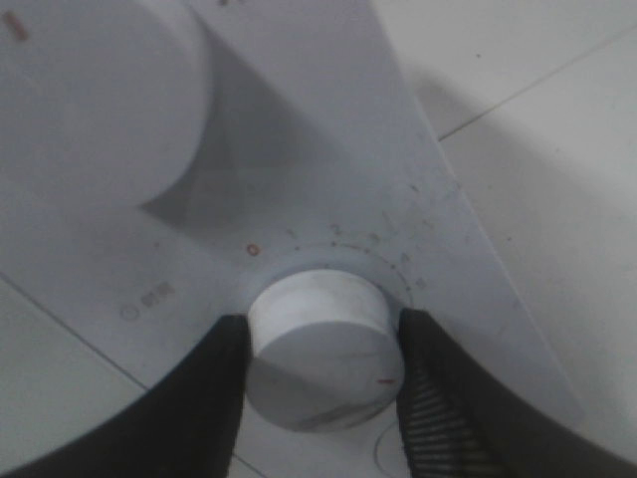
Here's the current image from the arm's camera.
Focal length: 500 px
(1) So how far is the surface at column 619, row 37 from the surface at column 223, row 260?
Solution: 0.392 m.
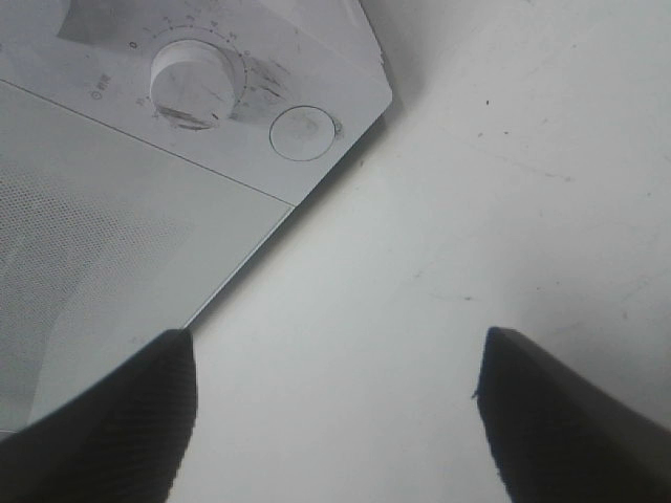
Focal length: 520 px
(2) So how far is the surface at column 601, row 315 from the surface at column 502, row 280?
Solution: 0.041 m.
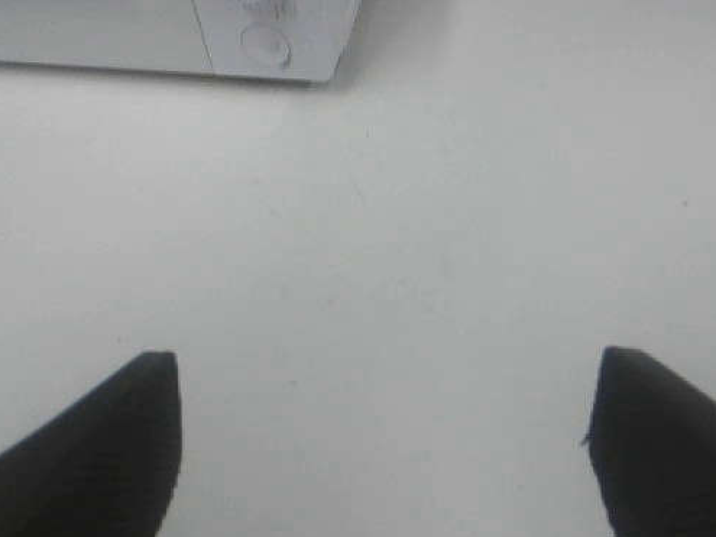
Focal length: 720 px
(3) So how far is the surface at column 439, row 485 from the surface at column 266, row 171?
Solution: 0.247 m.
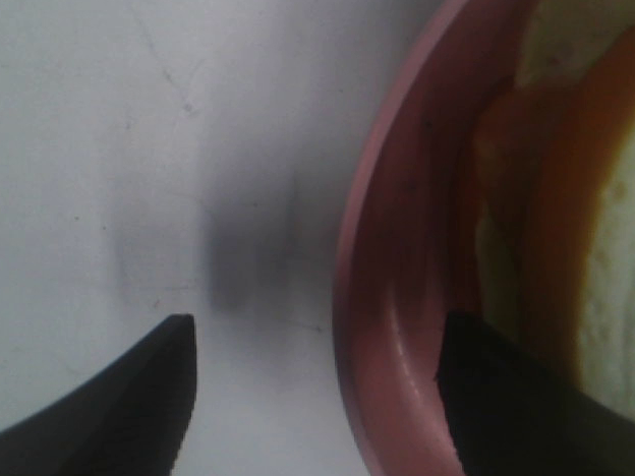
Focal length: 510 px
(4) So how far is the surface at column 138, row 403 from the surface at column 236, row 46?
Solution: 0.088 m.
